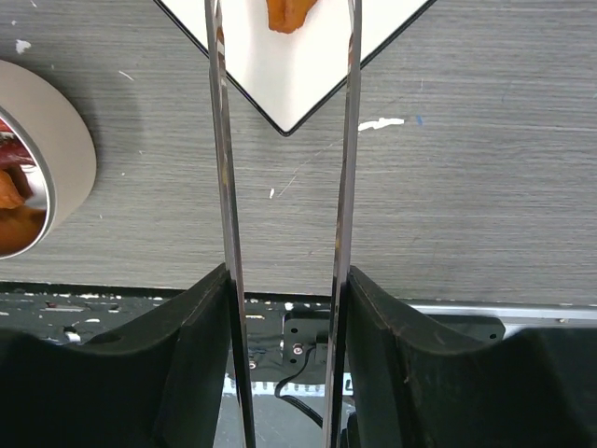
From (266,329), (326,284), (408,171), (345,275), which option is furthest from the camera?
(266,329)

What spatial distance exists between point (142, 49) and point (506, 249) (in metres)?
0.305

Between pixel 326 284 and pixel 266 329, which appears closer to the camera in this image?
pixel 326 284

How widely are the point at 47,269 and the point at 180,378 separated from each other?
304 mm

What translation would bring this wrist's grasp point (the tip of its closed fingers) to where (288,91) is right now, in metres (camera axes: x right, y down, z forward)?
(-0.001, -0.099, 0.069)

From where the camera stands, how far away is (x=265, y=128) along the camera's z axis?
251 mm

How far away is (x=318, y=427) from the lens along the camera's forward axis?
1.353 feet

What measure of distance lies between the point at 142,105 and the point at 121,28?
0.046 metres

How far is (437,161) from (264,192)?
127mm

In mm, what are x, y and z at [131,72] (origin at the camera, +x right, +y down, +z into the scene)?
(-105, -101, 235)

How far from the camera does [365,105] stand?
0.795ft

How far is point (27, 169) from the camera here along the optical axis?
26.3cm

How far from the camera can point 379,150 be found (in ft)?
0.844

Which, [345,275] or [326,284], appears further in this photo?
[326,284]

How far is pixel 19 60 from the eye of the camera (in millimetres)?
232

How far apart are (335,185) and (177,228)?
0.129 metres

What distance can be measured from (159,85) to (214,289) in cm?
18.1

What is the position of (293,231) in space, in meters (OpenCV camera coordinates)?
(0.000, 0.003, 0.291)

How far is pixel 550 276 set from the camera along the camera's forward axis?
12.09 inches

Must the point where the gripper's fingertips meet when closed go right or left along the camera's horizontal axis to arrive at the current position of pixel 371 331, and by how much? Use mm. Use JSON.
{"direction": "right", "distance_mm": 22}

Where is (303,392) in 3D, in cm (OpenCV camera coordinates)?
(1.1, 17.2, 38.2)

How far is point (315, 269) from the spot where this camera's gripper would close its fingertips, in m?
0.161

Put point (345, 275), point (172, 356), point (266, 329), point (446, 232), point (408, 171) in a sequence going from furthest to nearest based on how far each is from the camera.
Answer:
point (266, 329) → point (446, 232) → point (408, 171) → point (345, 275) → point (172, 356)

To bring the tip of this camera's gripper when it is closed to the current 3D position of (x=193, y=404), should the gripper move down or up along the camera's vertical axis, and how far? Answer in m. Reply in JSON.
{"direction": "down", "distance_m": 0.024}

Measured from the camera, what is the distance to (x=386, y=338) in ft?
0.252

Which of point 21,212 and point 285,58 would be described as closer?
point 285,58

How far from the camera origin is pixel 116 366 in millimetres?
49
